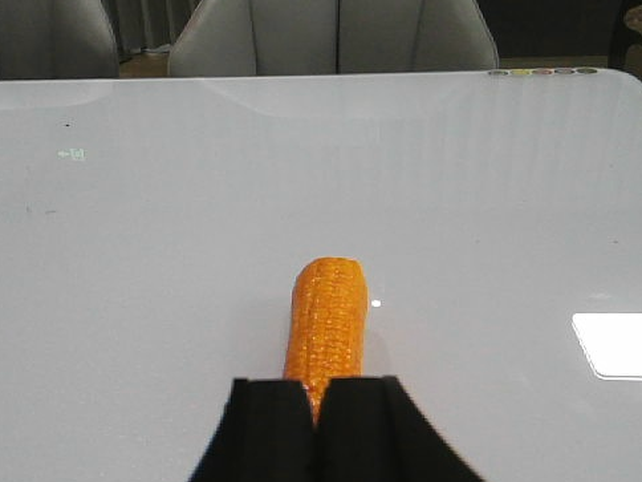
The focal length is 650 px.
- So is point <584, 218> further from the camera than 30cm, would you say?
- yes
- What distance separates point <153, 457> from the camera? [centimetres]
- approximately 31.6cm
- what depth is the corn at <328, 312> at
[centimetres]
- approximately 34.1cm
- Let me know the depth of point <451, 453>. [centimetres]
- approximately 9.5cm
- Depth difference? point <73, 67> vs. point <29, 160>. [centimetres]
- approximately 43.9cm
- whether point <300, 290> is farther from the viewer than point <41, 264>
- no
